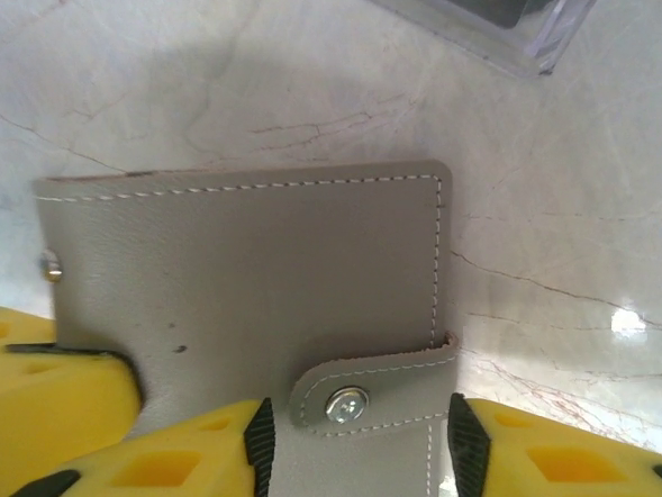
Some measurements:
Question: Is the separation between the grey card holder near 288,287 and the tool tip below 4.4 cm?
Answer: Yep

